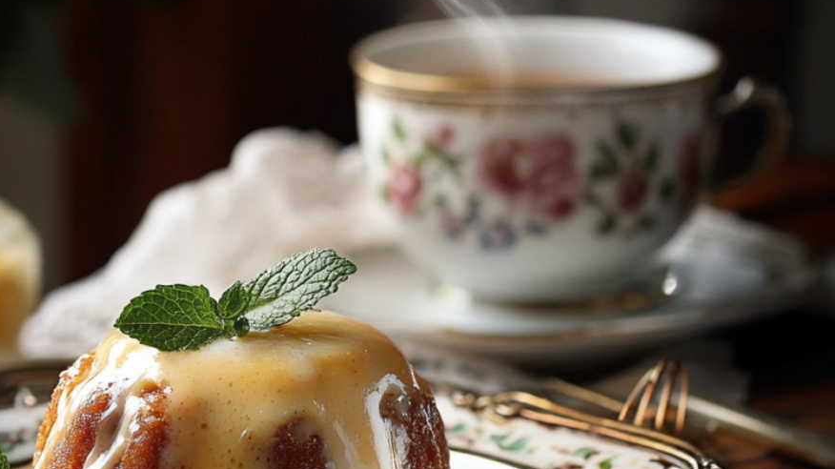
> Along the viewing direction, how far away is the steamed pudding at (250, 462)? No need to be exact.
Maybe 0.38 m.
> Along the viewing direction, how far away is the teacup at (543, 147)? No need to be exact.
Maybe 0.55 m.
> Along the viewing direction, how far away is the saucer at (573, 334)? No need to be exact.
Maybe 0.53 m.
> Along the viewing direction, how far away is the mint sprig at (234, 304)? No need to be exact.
Maybe 0.40 m.
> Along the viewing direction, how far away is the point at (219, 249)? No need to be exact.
Maybe 0.62 m.
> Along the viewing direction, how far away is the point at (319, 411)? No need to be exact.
Maybe 0.39 m.
